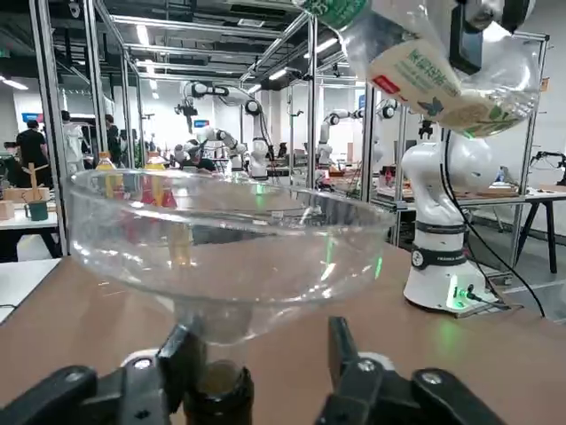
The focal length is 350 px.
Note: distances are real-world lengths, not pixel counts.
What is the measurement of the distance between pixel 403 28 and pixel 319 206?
0.707ft

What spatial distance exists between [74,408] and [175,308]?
0.037m

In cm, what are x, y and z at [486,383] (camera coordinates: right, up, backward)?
(33.8, -28.5, -56.1)

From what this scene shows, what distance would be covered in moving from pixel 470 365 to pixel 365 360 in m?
0.639

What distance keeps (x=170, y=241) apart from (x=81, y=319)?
82.7 cm

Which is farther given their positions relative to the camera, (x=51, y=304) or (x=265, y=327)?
(x=51, y=304)

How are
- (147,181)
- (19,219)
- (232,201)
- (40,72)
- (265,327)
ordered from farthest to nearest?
(19,219), (40,72), (232,201), (147,181), (265,327)

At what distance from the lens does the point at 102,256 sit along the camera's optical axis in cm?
10.6

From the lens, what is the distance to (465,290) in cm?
81.6

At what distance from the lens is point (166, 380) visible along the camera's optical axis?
10.9 centimetres

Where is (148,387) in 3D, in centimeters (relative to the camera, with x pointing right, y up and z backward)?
(-3.6, -4.7, -9.1)

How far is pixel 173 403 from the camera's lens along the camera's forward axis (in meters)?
0.112

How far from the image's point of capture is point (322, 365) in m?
0.615

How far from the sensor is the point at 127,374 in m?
0.100

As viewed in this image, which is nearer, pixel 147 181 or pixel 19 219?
pixel 147 181

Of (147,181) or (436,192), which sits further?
(436,192)

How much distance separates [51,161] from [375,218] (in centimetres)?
124.9

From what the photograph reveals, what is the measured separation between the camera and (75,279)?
39.76 inches

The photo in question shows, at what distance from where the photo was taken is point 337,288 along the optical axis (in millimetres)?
113

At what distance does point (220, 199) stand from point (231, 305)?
129 millimetres

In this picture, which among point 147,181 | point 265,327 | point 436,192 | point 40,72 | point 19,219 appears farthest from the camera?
point 19,219

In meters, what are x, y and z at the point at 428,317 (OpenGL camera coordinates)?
(0.334, -0.241, -0.784)

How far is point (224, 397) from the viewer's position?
0.466ft
